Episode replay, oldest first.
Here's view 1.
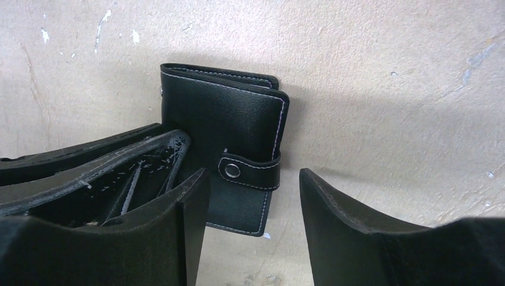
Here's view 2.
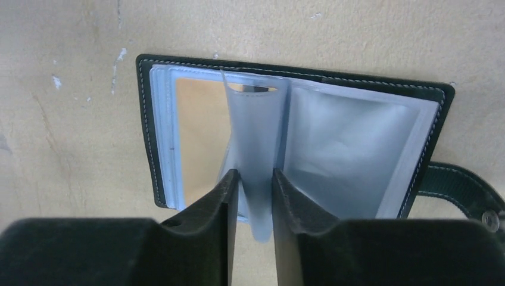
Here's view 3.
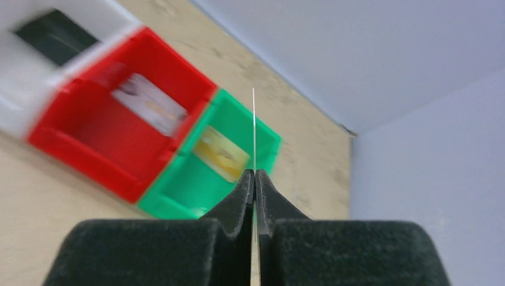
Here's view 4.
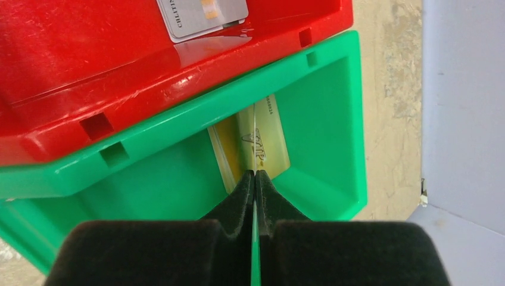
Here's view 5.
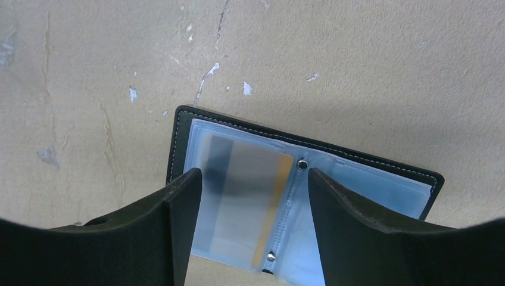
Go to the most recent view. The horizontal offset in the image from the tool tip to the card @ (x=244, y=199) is 0.7 cm left.
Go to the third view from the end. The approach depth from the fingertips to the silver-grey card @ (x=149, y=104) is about 19.1 cm.
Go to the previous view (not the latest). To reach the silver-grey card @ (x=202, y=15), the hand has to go left.
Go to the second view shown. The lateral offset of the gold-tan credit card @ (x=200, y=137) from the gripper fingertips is 3.3 cm left.
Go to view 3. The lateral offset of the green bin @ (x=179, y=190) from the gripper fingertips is 10.2 cm left.
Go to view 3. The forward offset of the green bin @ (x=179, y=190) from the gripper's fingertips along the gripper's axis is 8.9 cm.
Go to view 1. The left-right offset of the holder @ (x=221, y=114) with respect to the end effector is 1.9 cm left.
